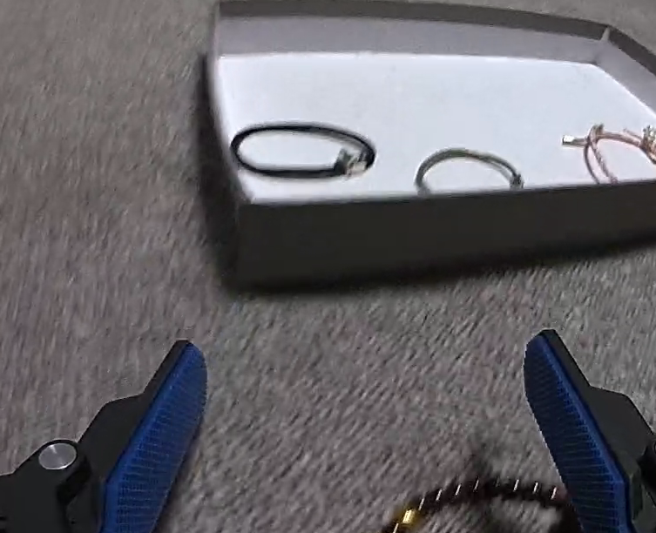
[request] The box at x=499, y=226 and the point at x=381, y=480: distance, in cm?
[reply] 9.3
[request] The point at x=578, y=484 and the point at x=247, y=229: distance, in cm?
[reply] 10.8
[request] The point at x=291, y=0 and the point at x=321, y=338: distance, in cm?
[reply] 21.4
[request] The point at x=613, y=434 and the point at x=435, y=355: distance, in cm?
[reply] 8.0
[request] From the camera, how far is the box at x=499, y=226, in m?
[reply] 0.173
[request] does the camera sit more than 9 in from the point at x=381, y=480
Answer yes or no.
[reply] no
